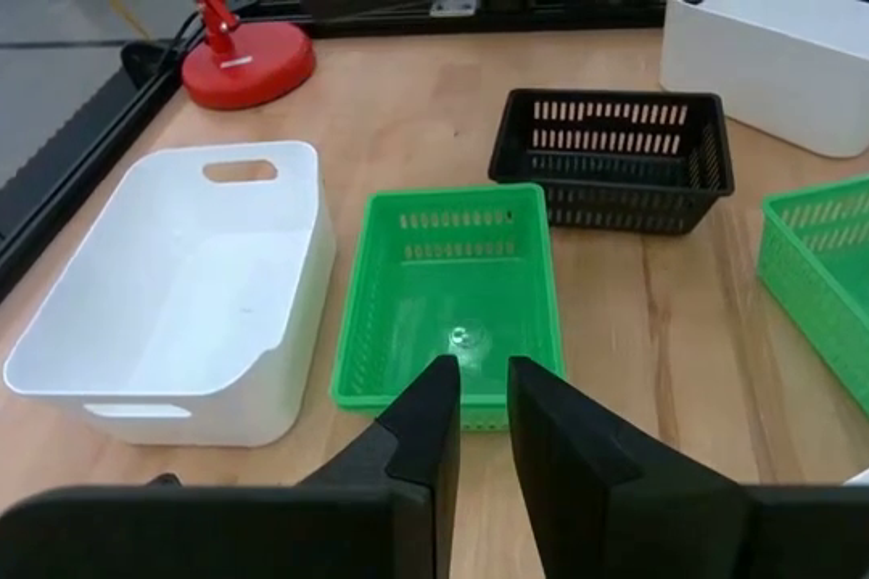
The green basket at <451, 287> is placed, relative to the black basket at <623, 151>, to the left in this shot.
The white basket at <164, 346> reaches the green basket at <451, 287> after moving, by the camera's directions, 20.0 centimeters right, 4.2 centimeters up and 0.7 centimeters forward.
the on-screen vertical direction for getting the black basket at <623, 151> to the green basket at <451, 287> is down
